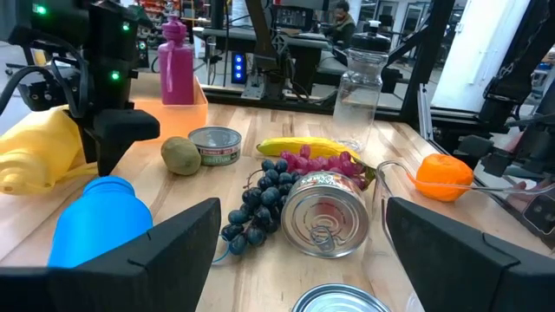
- How deep is the kiwi at pixel <180, 154> relative to the fingertips, in the gripper's pointing direction (inches)? Tell me briefly.
- Around 10.7 inches to go.
- distance gripper fingertips→the grapes at pixel <264, 195> (inches)? Tell me briefly.
- About 7.9 inches straight-line.
- Is the target, the kiwi at pixel <180, 154>, left or right of where the fingers are? Tell me briefly.
- Should be left.
